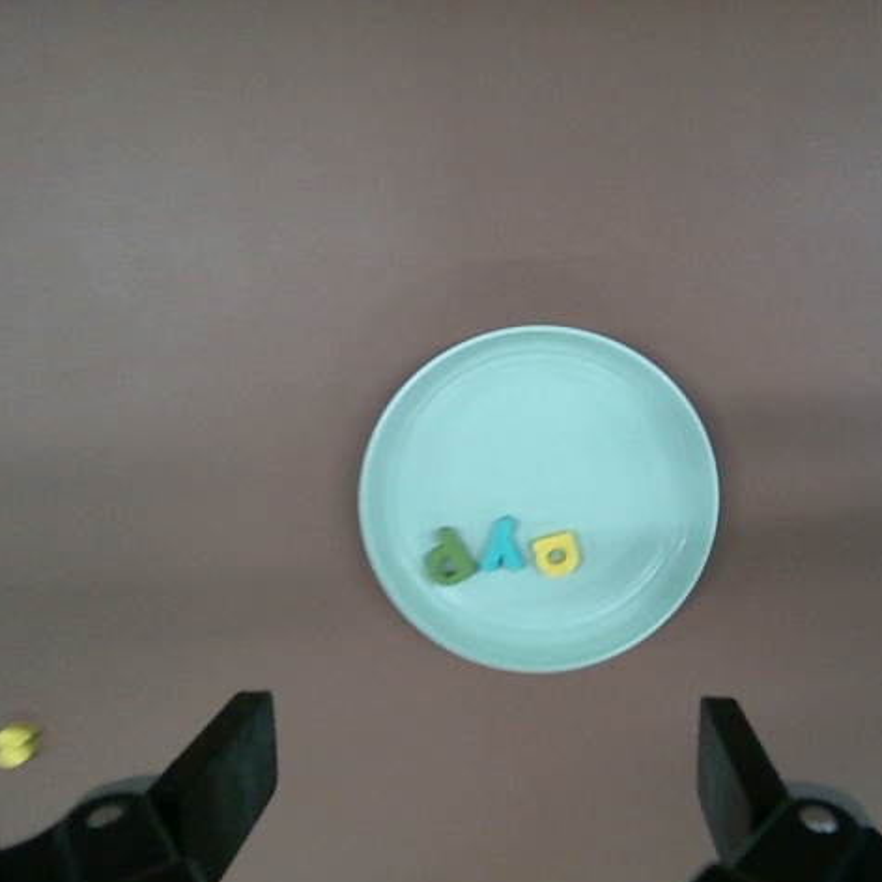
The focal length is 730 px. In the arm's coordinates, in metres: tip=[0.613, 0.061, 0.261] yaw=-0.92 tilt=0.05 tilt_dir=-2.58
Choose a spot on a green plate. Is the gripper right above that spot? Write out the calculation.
Green plate: pixel (557, 410)
Spot straight below the gripper: (519, 482)
Offset right in the picture ≈ 0.023 m
Offset up in the picture ≈ 0.042 m
Picture right, in the arm's axes = (cos(yaw), sin(yaw)) = (cos(-0.92), sin(-0.92)) = (0.606, -0.796)
Picture up, in the arm's axes = (-sin(yaw), cos(yaw)) = (0.796, 0.606)
Move = offset right · picture right + offset up · picture up = 0.023 · (0.606, -0.796) + 0.042 · (0.796, 0.606) = (0.047, 0.007) m
Goal = tip + move = (0.613, 0.061) + (0.047, 0.007) = (0.660, 0.068) m
Length of the move = √(0.047² + 0.007²) = 0.048 m
Lined up (within 0.02 m)? 0.048 ≥ 0.02, so no
